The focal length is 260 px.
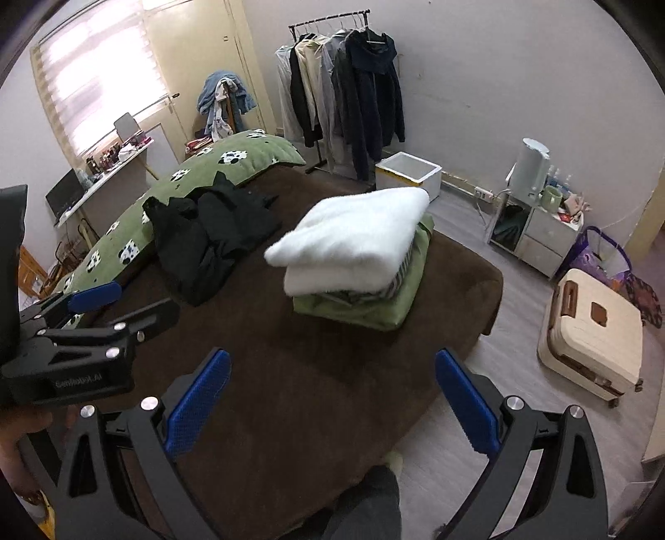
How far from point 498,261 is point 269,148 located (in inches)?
47.42

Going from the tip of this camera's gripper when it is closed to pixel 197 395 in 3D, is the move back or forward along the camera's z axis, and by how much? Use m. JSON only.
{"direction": "back", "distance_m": 0.051}

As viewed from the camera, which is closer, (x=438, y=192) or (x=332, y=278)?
(x=332, y=278)

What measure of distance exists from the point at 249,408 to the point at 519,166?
123.2 centimetres

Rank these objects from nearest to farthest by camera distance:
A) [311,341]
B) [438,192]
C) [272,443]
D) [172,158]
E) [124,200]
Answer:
[272,443] → [311,341] → [438,192] → [124,200] → [172,158]

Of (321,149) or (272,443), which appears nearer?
(272,443)

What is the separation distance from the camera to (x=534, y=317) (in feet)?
2.762

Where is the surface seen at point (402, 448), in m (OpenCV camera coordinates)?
(0.233, 0.569, 0.671)

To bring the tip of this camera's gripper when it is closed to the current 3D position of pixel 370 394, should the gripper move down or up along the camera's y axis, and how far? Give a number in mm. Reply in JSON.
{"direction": "down", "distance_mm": 184}

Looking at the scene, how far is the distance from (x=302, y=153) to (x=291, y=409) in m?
2.066

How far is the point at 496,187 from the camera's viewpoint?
3.792 feet

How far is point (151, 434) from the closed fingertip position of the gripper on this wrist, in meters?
0.097

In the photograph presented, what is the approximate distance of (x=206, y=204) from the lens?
735mm

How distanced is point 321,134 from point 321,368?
54.41 inches

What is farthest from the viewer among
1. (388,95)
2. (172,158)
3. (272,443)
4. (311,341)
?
(172,158)

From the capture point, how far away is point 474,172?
120.9 centimetres

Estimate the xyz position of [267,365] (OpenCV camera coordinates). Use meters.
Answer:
(-0.137, 0.192, 0.507)

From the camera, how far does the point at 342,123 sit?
1161mm

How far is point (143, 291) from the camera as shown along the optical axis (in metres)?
0.733

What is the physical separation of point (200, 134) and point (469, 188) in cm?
206.2

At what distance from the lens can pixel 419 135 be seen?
1.322m

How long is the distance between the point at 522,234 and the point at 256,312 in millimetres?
1157

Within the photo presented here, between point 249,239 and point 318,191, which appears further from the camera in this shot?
point 318,191

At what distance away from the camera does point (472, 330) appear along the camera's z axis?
464 millimetres

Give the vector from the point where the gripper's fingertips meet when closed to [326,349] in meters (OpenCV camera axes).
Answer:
(-0.011, 0.116, 0.378)

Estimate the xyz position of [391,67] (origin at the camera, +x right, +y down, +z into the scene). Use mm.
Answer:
(328, -1134, 1013)

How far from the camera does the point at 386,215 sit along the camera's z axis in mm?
431
